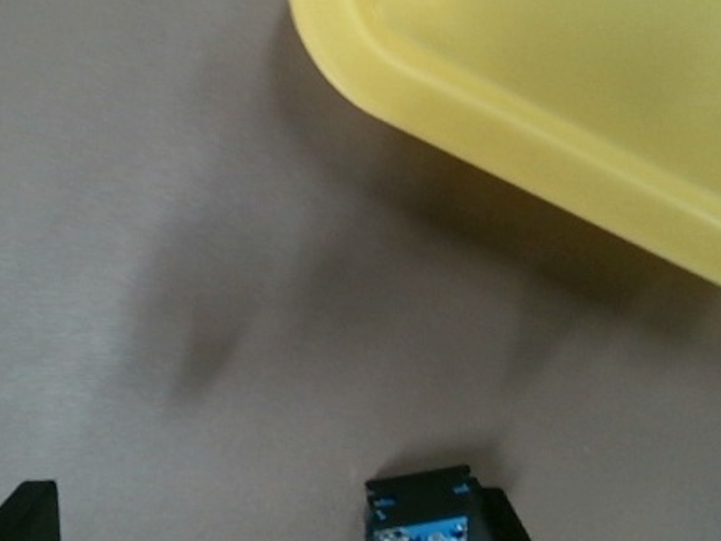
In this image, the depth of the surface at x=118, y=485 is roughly 20.9 centimeters.
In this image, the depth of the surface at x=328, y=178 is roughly 19.7 centimeters.
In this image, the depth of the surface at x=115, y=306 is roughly 19.9 centimeters.
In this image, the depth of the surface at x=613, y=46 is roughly 19.7 centimeters.
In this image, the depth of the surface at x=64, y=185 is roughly 19.2 centimeters.
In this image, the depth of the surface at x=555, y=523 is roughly 22.3 centimeters.
